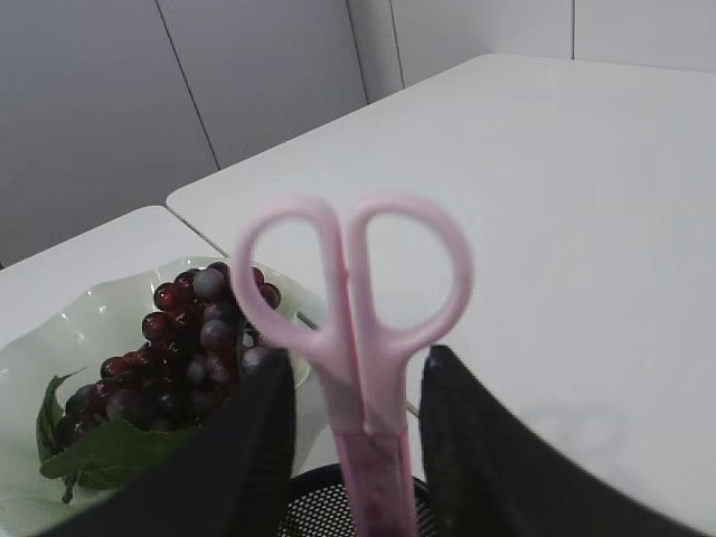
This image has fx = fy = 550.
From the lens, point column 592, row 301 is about 15.1 inches away.
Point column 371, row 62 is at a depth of 47.7 inches.
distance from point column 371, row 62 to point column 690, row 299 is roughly 38.3 inches
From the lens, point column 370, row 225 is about 21.1 inches away.
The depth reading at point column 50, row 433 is 12.2 inches.
